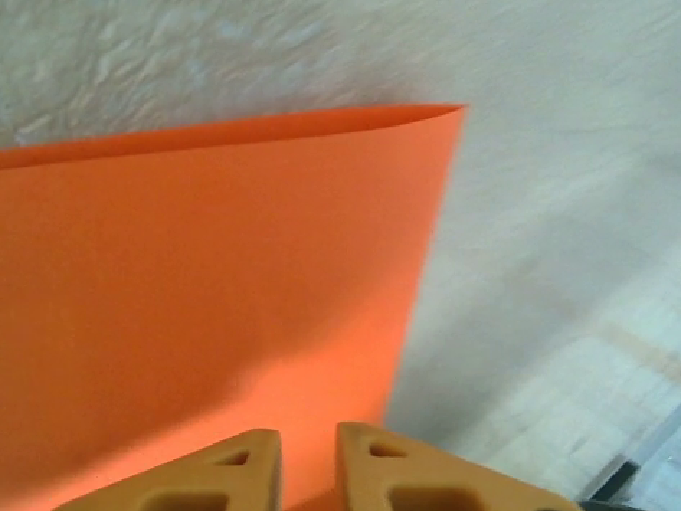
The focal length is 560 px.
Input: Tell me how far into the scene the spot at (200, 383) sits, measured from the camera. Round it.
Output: 4 in.
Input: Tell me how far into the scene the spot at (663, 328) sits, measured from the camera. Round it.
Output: 13 in.
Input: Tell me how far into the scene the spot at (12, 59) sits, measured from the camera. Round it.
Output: 2 in.
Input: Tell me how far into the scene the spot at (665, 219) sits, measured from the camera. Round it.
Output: 10 in.
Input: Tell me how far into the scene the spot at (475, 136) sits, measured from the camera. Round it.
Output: 5 in.
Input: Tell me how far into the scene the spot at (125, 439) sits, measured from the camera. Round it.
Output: 4 in.
